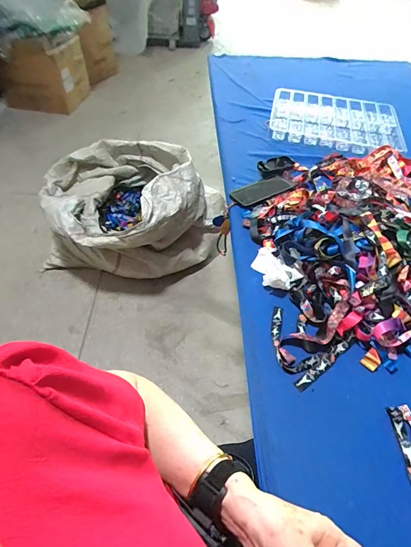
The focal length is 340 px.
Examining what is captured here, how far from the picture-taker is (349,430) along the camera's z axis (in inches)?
20.72

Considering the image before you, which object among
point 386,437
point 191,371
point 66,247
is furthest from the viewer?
point 66,247

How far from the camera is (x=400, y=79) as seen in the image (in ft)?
5.19

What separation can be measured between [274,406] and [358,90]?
5.073ft

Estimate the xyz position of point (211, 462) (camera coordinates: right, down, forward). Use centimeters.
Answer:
(0.6, 21.8, 38.6)

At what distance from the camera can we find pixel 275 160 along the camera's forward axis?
3.236 ft

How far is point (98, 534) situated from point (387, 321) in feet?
1.80

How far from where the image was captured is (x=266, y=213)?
2.670 feet

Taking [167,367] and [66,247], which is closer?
[167,367]

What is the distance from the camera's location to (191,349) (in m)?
1.38

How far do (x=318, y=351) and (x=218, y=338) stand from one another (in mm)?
871

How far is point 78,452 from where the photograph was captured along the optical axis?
0.24 meters

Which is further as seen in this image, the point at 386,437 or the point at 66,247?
the point at 66,247

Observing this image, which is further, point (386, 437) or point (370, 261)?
point (370, 261)

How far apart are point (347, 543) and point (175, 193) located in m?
1.23

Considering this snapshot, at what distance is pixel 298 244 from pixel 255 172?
0.34m

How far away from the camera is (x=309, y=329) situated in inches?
25.27

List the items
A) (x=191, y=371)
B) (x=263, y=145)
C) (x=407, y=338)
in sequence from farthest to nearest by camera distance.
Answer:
1. (x=191, y=371)
2. (x=263, y=145)
3. (x=407, y=338)

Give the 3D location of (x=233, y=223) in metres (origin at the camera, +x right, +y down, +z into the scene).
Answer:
(0.071, -0.125, 0.845)

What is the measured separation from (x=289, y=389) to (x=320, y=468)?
0.392 feet

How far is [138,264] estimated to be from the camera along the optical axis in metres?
1.50

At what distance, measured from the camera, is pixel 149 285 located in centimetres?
159.8

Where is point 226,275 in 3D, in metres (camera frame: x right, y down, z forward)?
(0.098, 0.012, 1.594)
